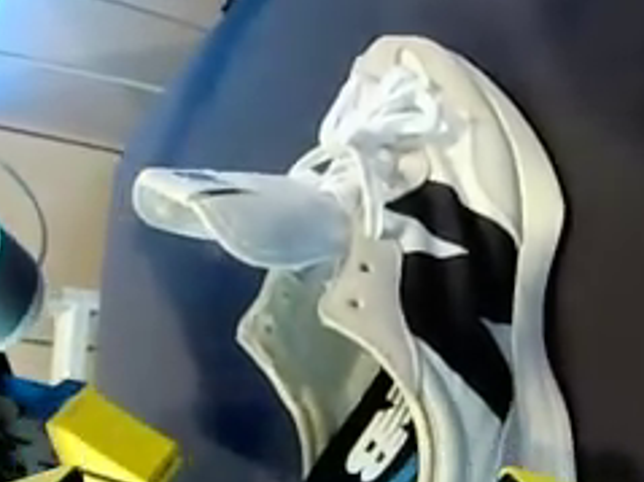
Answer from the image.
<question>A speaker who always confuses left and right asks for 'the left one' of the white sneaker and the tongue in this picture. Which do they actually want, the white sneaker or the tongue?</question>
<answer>the white sneaker</answer>
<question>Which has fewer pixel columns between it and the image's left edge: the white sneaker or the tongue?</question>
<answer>the tongue</answer>
